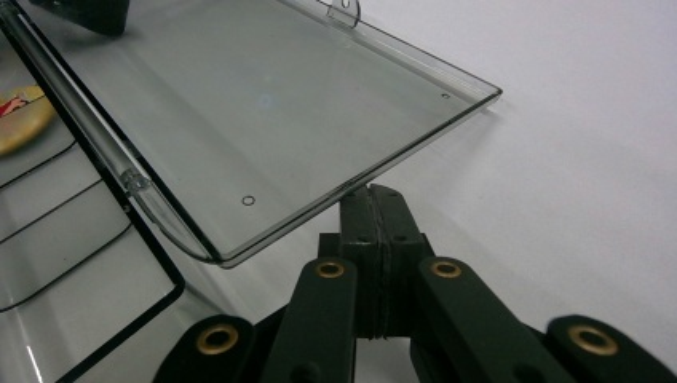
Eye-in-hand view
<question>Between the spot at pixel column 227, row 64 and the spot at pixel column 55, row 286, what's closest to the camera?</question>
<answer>spot at pixel column 55, row 286</answer>
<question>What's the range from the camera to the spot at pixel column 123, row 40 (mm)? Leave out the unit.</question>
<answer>198</answer>
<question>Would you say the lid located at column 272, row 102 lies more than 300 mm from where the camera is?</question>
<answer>no</answer>
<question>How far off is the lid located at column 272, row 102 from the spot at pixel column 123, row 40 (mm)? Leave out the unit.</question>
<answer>112</answer>
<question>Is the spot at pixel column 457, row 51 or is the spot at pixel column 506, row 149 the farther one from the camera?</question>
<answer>spot at pixel column 457, row 51</answer>
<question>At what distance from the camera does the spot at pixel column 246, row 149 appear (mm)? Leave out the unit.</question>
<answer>142</answer>
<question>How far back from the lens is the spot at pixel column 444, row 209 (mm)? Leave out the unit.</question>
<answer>119</answer>
